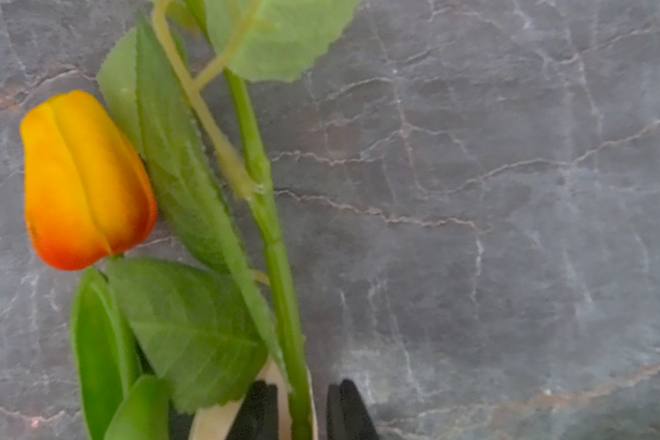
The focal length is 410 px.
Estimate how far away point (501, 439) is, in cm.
11.1
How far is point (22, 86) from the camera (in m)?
0.139
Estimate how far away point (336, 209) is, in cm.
11.9
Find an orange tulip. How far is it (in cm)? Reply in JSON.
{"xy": [81, 181], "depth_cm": 10.3}
